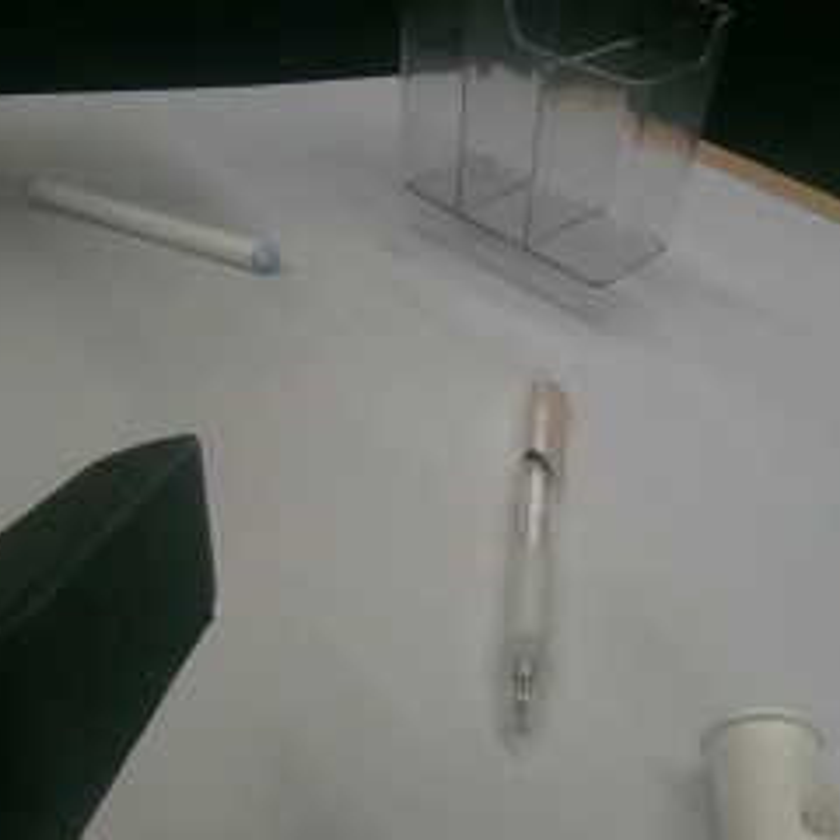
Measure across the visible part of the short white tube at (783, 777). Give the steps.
True size ≈ 2.4 cm
Endpoints: (707, 791), (825, 770)
Apparent size = sqrt((825 - 707)^2 + (791 - 770)^2) = 120 px
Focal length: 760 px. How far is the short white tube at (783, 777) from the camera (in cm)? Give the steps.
Distance = focal length * true size / apparent size = 760 * 2.4 / 120 = 15.2 cm
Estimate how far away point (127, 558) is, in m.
0.073
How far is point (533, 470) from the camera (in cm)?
24.9
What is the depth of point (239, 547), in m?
0.219
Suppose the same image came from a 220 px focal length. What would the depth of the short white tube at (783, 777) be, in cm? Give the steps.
Distance = focal length * true size / apparent size = 220 * 2.4 / 120 = 4.4 cm
